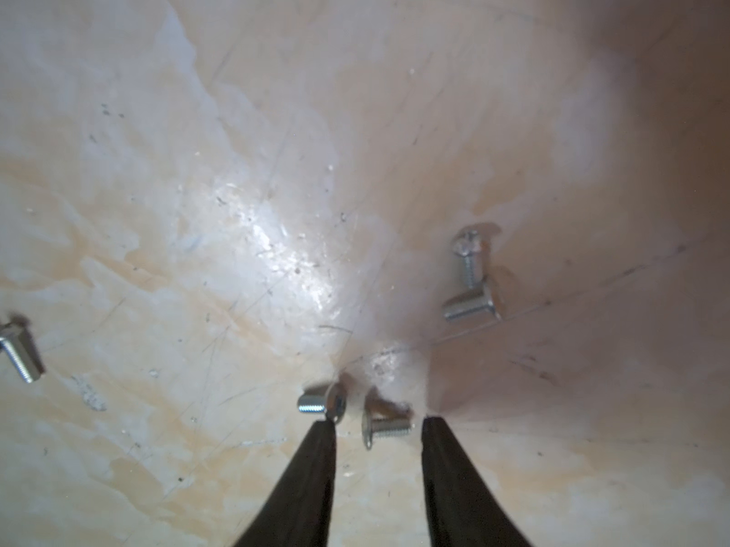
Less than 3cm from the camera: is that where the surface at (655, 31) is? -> No
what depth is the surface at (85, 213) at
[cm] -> 9.3cm
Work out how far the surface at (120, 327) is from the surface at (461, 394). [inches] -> 4.6in
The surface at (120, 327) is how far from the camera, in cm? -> 10.8cm
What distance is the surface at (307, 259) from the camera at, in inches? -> 3.5in
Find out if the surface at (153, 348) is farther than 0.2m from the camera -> No
